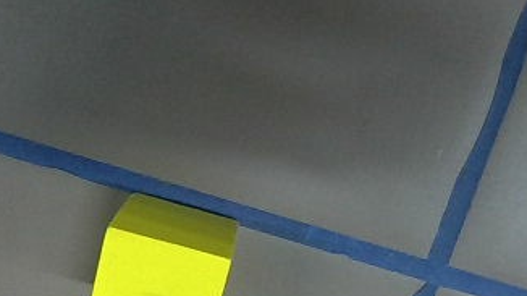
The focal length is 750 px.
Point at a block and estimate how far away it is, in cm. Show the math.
Pixel: (164, 262)
Opposite edges: (99, 264), (221, 294)
Size in pixels = √((221 - 99)² + (294 - 264)²) = 126 px
Physical size ≈ 4.6 cm
Distance = focal length × physical size / size in pixels = 750 × 4.6 / 126 = 27.4 cm
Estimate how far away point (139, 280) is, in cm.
27.5
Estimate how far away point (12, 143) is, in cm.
31.8
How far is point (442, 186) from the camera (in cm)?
31.5
